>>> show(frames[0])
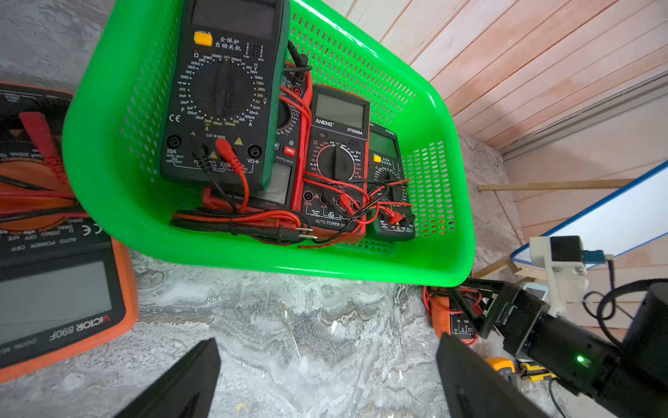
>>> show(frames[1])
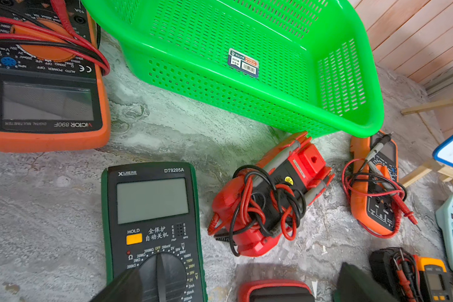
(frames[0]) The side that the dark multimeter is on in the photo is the left.
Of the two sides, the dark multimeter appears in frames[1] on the left.
